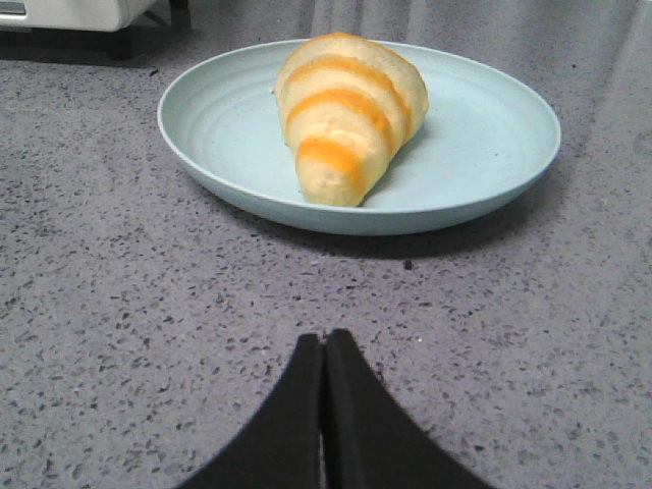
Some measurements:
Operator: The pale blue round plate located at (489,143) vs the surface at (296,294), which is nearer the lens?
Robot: the surface at (296,294)
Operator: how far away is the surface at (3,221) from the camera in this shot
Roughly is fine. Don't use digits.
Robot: twenty-two centimetres
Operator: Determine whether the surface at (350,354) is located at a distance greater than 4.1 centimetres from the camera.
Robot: yes
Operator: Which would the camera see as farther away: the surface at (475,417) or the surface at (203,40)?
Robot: the surface at (203,40)
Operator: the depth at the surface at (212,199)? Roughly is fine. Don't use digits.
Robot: twenty-three centimetres
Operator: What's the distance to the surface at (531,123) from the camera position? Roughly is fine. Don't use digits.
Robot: twenty-seven centimetres
